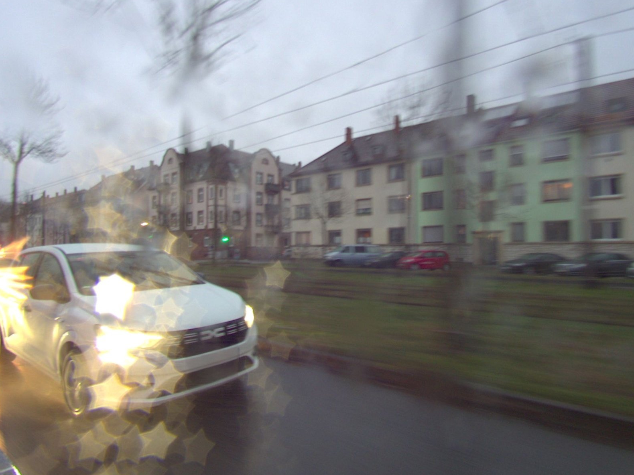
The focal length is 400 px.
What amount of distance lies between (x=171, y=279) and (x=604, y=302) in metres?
9.79

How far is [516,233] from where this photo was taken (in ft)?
112

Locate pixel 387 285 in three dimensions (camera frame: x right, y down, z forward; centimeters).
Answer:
(238, 161, 1394)

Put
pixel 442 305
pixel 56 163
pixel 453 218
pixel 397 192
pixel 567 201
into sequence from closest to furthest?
pixel 442 305 < pixel 56 163 < pixel 567 201 < pixel 453 218 < pixel 397 192

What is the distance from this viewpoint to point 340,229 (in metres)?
44.6

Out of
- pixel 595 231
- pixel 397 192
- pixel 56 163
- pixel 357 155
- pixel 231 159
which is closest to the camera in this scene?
pixel 595 231

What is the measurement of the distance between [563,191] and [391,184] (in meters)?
14.6

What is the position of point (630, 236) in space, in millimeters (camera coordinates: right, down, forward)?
(22110, -86, 29709)

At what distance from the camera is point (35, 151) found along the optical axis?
1723 cm

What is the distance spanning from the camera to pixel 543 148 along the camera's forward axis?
3323cm

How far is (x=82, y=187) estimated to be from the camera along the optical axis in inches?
1393

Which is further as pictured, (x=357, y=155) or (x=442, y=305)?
(x=357, y=155)

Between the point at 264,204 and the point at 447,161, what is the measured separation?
35229 millimetres

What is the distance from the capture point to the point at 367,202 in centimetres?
4285

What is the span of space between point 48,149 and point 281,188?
52.5m

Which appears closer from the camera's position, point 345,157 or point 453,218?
point 453,218

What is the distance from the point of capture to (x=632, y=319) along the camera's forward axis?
727 cm

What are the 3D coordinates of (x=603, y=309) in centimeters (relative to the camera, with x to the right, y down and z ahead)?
(587, 144, 863)

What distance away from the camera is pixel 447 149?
122ft

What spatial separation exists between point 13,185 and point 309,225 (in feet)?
108

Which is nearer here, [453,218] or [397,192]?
[453,218]

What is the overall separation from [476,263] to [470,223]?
3.43m

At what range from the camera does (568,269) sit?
2195 centimetres
